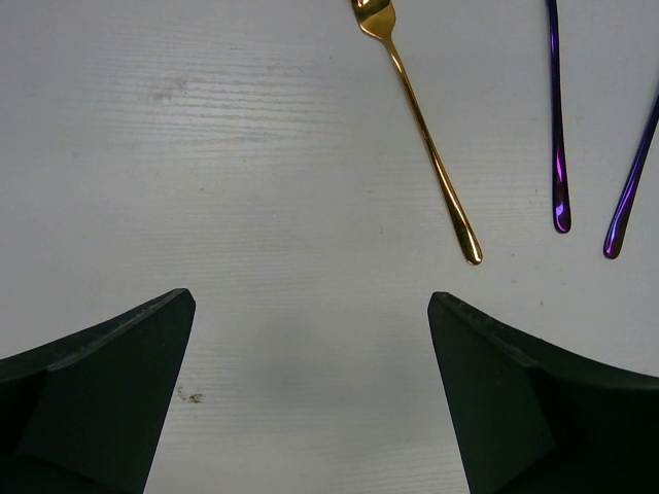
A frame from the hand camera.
how far is the gold fork at (378, 20) off the gripper centerline, left or right?
(A) left 0.04 metres
(B) right 0.04 metres
=> (B)
The dark purple fork at (559, 169) — how far ahead of the fingertips along the approach axis?
(A) 0.06 metres
(B) 0.12 metres
=> (B)
Of the purple spoon at (621, 216) and the gold handle at (467, 241), which do my fingertips lie closer to?
(A) the purple spoon
(B) the gold handle
=> (B)
How far forward must the end effector still travel before its fingertips draw level with the gold fork at (378, 20)?
(A) 0.18 metres
(B) 0.11 metres
=> (A)
